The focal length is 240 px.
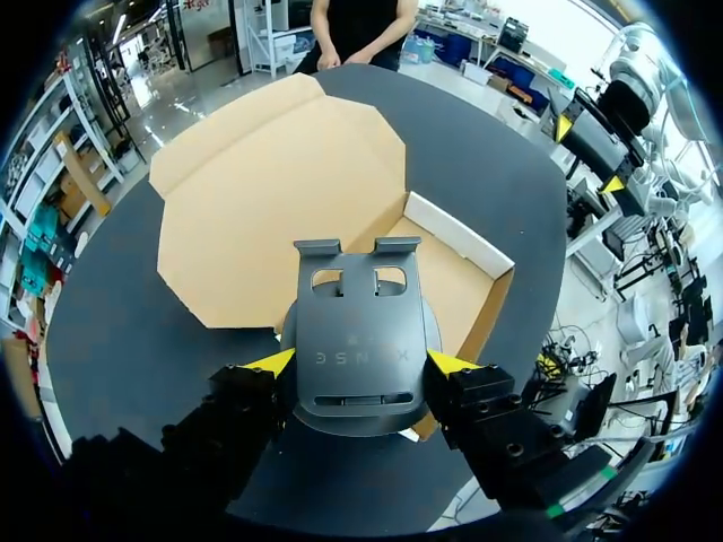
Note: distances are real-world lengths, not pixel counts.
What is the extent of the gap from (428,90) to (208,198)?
0.57 m

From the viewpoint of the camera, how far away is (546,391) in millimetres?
731

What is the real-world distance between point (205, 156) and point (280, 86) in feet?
0.33

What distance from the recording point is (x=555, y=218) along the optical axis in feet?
1.03

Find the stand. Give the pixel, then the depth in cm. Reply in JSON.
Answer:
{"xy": [359, 328], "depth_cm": 9.3}

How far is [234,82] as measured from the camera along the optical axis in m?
1.99

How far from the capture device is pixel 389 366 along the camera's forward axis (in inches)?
3.49

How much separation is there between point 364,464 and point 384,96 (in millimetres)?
603

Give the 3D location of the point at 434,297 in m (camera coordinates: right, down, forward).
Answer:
(0.072, 0.033, 0.235)

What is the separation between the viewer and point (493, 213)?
0.29 meters

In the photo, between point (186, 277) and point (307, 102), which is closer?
point (186, 277)

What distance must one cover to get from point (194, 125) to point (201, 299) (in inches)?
5.54

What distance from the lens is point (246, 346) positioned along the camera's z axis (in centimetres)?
20.0

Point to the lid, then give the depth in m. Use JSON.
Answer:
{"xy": [284, 192], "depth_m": 0.177}

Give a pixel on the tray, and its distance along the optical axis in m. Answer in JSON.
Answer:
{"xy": [458, 232], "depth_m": 0.238}

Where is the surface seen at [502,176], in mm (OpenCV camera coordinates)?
(235, -150, 336)

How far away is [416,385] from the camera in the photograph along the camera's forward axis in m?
0.09

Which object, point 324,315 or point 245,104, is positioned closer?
point 324,315

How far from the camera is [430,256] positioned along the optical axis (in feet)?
0.84

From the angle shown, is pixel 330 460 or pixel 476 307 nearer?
pixel 330 460
